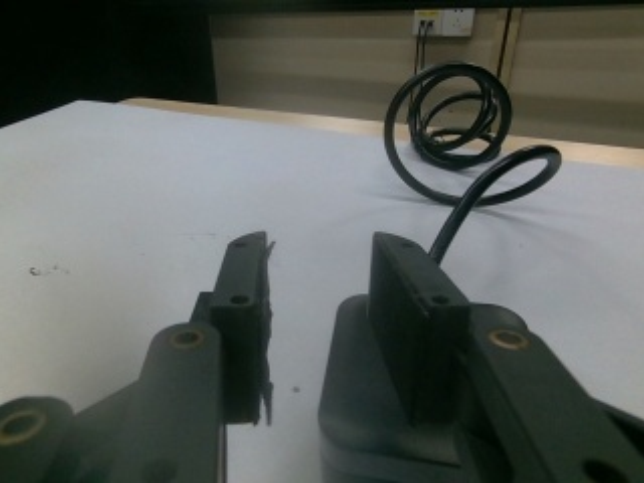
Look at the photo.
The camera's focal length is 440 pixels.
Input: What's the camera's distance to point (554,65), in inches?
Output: It's roughly 50.0 in from the lens.
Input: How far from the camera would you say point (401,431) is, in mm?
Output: Roughly 111 mm from the viewpoint.
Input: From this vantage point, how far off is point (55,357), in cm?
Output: Estimated at 20.7 cm.
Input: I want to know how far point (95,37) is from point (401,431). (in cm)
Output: About 124.6 cm.
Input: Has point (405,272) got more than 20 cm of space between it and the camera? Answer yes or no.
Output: no
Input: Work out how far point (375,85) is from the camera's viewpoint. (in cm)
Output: It's 148.4 cm away.
